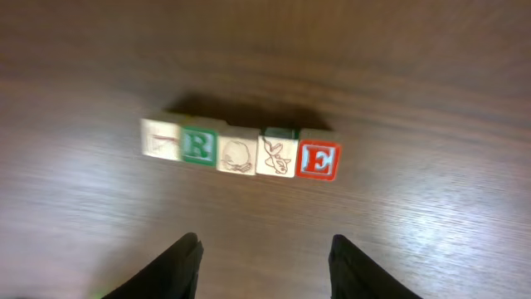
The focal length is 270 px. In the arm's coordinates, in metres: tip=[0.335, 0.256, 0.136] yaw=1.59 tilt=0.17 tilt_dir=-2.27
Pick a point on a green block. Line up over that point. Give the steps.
Green block: pixel (197, 138)
Spot straight below the gripper: (283, 148)
Offset right in the image: about -0.066 m
Offset up in the image: about 0.005 m
Image right, in the arm's axes = (cos(yaw), sin(yaw)) = (cos(1.59), sin(1.59)) = (-0.019, 1.000)
Image up, in the arm's axes = (-sin(yaw), cos(yaw)) = (-1.000, -0.019)
Move = offset right * image right + offset up * image up = -0.066 * (-0.019, 1.000) + 0.005 * (-1.000, -0.019) = (-0.004, -0.066) m
New position = tip + move = (0.335, 0.256) + (-0.004, -0.066) = (0.331, 0.190) m
Length of the move = sqrt((-0.004)^2 + (-0.066)^2) = 0.066 m
Already lined up (within 0.02 m)? 0.066 >= 0.02, so no
